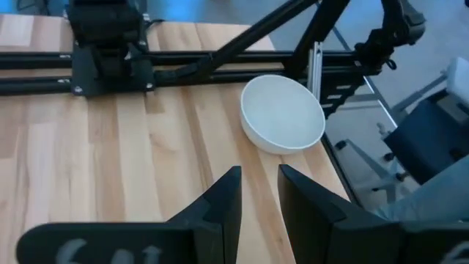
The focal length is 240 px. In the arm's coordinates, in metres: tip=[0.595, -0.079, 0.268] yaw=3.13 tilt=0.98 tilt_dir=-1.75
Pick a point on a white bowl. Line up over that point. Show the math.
White bowl: pixel (282, 114)
Where the gripper would land: (199, 258)
Error right in the picture ≈ 0.132 m
Error up in the picture ≈ 0.246 m
Picture right, in the arm's axes = (cos(yaw), sin(yaw)) = (cos(3.13), sin(3.13)) = (-1.000, 0.012)
Picture up, in the arm's axes = (-sin(yaw), cos(yaw)) = (-0.012, -1.000)
Move = error right * picture right + error up * picture up = 0.132 * (-1.000, 0.012) + 0.246 * (-0.012, -1.000) = (-0.135, -0.244) m
Goal = tip + move = (0.595, -0.079) + (-0.135, -0.244) = (0.460, -0.323) m
Length of the move = sqrt((-0.135)^2 + (-0.244)^2) = 0.279 m
Lined up before the move (within 0.02 m)? 0.279 >= 0.02, so no
